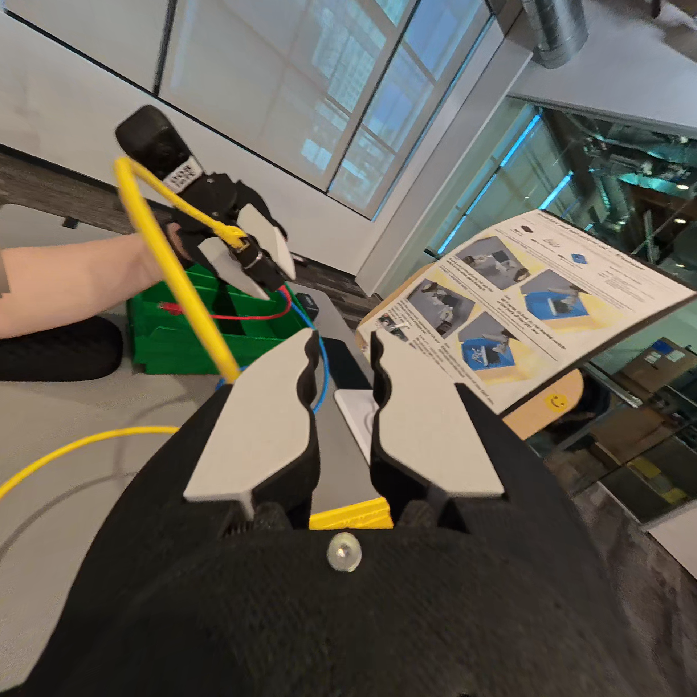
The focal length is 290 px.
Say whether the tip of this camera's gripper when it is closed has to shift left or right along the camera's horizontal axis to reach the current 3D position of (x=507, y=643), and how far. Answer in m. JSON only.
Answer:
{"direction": "right", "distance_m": 0.024}

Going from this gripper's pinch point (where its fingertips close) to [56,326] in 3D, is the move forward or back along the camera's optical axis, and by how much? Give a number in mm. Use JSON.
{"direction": "forward", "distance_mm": 223}

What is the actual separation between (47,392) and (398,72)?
3.564m

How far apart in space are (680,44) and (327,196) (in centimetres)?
276.4

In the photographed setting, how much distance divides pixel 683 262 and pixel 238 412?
747.6 cm

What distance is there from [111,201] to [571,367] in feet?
9.804

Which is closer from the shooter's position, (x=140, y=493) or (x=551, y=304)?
(x=140, y=493)

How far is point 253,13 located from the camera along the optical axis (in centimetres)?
205.7

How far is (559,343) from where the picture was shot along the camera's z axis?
40.7cm

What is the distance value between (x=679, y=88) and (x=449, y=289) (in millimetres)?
2984

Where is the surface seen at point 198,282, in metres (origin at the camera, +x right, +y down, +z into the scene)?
(-0.296, -0.130, 0.577)

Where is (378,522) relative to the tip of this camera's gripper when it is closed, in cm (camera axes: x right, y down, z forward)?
(4.2, 24.3, 25.2)

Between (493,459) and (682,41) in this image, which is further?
(682,41)

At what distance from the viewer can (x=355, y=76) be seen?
8.400ft

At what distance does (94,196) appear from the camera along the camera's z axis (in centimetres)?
213.8

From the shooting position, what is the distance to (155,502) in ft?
0.202

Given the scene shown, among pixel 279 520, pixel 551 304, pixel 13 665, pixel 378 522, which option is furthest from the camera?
pixel 551 304

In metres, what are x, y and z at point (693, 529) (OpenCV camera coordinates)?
(3.033, 1.595, 2.573)

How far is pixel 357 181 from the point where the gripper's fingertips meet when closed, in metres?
3.546

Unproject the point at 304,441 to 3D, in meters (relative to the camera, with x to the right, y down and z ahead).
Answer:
(-0.011, 0.024, 0.075)

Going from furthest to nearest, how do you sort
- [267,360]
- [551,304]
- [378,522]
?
[551,304] > [378,522] > [267,360]

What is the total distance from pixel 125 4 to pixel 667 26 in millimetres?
3597

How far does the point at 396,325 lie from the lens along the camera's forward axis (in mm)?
544

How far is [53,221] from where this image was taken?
1.892 ft

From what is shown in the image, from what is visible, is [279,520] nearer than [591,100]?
Yes

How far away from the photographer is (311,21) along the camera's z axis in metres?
2.214

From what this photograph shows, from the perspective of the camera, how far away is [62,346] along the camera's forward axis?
38.1cm
